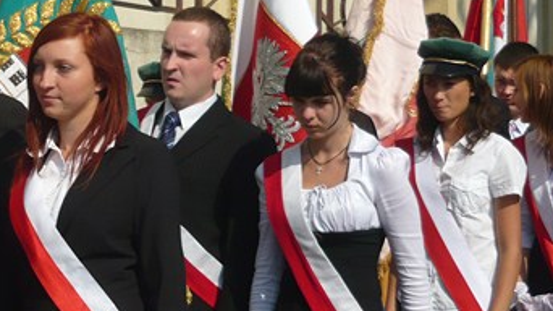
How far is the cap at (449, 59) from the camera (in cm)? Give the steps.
Edge pixels: (417, 54), (489, 59)
True size ≈ 21.9 cm
Size in the image = sqrt((489 - 417)^2 + (59 - 54)^2) = 72 px
Focal length ≈ 1650 px
Distance from the camera = focal length * true size / size in the image = 1650 * 21.9 / 72 = 501.9 cm
